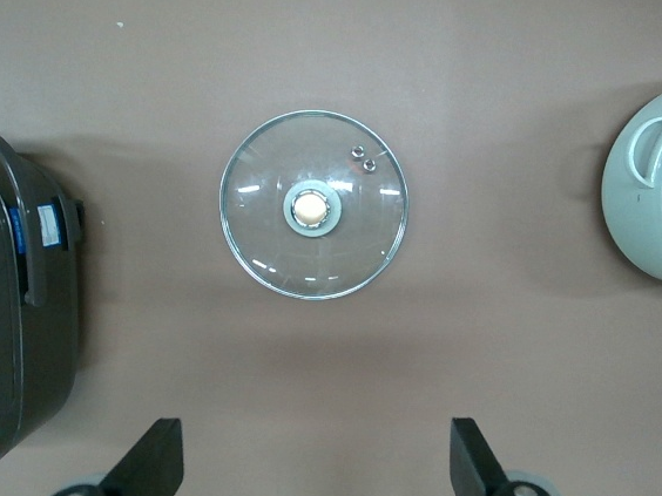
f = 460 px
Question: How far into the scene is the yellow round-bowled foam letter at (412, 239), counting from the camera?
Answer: This image doesn't seem to have a yellow round-bowled foam letter in it.

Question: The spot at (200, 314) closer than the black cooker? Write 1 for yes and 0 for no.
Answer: 0

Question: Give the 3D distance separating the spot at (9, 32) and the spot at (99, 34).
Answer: 10.8 centimetres or so.

